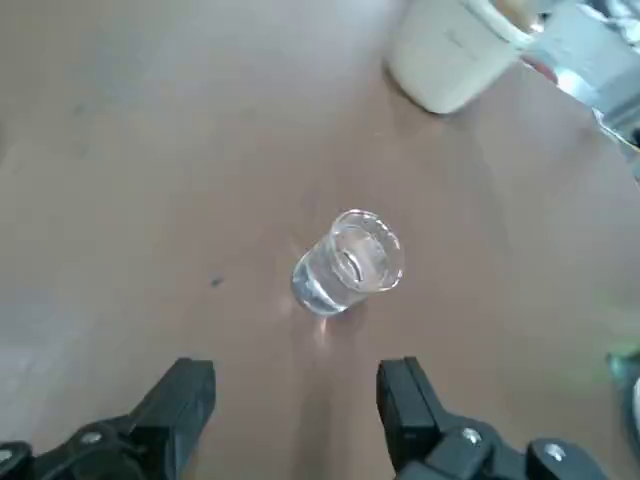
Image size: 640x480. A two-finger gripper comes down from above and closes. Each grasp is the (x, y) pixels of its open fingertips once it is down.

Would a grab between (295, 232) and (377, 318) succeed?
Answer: Yes

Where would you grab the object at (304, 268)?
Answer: [[314, 221], [379, 310]]

